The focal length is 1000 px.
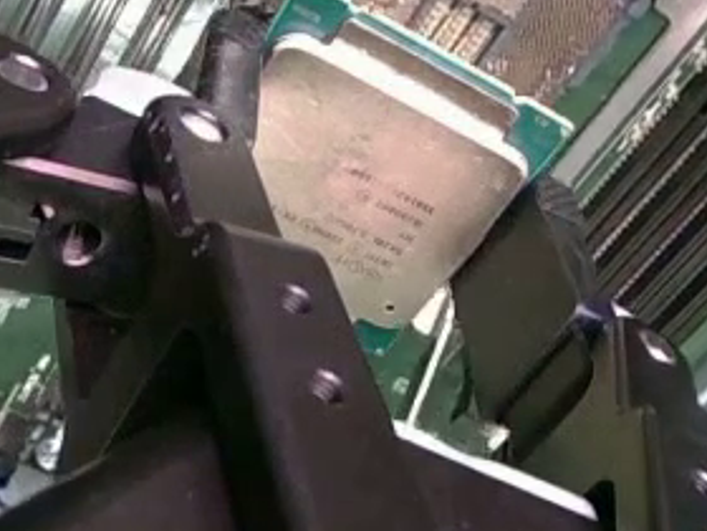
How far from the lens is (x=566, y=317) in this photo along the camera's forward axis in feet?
0.438

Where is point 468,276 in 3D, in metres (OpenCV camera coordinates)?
(0.018, 0.002, 0.157)

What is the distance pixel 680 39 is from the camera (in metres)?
0.183

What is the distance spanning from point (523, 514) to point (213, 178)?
0.045 meters

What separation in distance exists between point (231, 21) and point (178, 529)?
0.275 ft

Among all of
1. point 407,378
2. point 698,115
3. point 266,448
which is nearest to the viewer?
point 266,448

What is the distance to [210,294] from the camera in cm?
8.8

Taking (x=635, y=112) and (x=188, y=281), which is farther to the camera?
(x=635, y=112)

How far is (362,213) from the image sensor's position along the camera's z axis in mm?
153

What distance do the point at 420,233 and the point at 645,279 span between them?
0.076 meters

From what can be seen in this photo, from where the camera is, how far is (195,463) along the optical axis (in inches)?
3.02

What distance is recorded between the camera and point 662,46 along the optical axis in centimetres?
18.4

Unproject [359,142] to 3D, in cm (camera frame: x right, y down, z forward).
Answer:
(0.1, -1.8, 14.5)

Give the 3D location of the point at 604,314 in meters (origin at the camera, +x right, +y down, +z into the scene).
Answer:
(0.033, 0.006, 0.132)

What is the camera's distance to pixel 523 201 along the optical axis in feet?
0.498

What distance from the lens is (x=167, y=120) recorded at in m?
0.111

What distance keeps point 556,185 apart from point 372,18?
4.0 centimetres

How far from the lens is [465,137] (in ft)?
0.476

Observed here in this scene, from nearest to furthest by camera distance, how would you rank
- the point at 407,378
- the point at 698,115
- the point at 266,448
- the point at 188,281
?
the point at 266,448 → the point at 188,281 → the point at 698,115 → the point at 407,378

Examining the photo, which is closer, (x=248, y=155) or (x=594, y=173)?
(x=248, y=155)

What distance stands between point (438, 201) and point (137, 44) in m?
0.068
